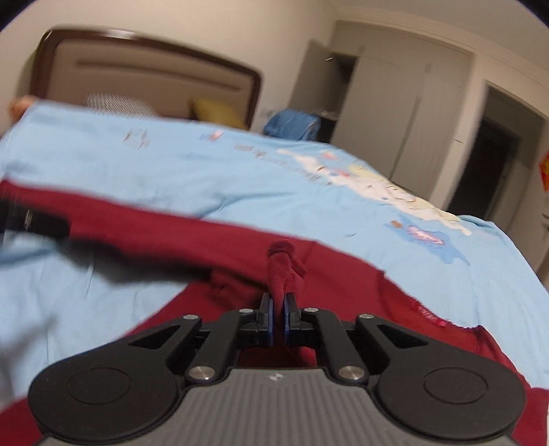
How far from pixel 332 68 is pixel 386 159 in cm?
156.7

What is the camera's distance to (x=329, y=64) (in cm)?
280.8

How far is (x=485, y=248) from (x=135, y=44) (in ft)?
6.89

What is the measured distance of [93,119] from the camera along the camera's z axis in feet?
1.68

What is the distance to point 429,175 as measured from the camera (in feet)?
7.59

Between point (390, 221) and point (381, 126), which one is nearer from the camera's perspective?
point (390, 221)

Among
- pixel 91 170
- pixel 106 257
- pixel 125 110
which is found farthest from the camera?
pixel 125 110

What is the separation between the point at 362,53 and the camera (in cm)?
240.4

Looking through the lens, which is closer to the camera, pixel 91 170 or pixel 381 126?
pixel 91 170

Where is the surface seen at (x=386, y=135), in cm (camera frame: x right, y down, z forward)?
(119.9, -115.4, 249.6)

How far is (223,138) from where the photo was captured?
91.3cm

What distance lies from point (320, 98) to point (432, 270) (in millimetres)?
3310

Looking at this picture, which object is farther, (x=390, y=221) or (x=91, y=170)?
(x=390, y=221)

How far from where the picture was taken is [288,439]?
0.04 meters

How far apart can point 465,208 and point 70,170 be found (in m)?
4.34

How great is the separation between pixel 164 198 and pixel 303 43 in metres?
3.05

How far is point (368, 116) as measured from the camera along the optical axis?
8.417 ft

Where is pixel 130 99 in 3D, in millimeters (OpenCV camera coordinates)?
(-938, -878, 1234)

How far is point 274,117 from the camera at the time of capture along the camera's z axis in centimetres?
264.8

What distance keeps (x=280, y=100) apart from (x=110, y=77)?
1973 millimetres

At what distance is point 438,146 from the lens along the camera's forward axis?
2179 mm

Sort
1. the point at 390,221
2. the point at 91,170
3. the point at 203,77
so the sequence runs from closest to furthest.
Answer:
the point at 91,170, the point at 390,221, the point at 203,77

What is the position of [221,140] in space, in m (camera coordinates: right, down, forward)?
(-0.210, -0.362, 0.878)
